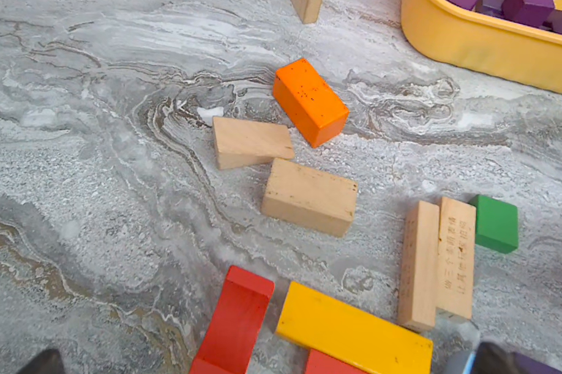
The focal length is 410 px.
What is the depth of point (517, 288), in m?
0.282
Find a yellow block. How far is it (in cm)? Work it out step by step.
Position in the image: (321, 324)
Edge pixels: (282, 307), (430, 369)
Span in the image = √((430 − 282)² + (369 − 307)²) = 160 px
Real span ≈ 9.0 cm
Distance = focal length × real span ÷ span in the image = 410 × 9.0 ÷ 160 = 23.1 cm
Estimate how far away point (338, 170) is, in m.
0.317
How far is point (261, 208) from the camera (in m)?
0.294
